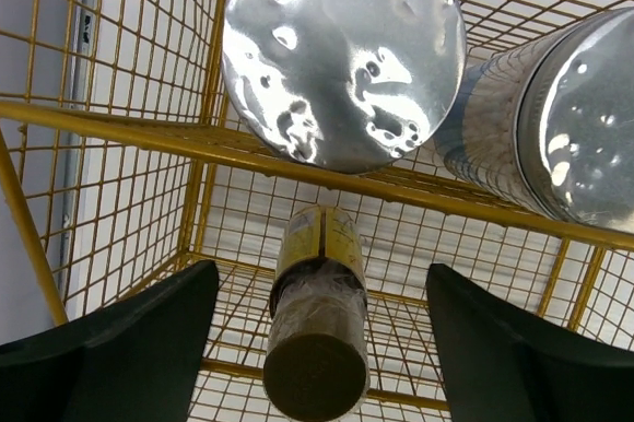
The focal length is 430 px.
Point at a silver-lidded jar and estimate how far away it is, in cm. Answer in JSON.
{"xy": [345, 43], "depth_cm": 9.5}
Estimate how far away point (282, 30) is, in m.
0.09
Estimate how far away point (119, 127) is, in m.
0.09
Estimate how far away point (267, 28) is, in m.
0.09
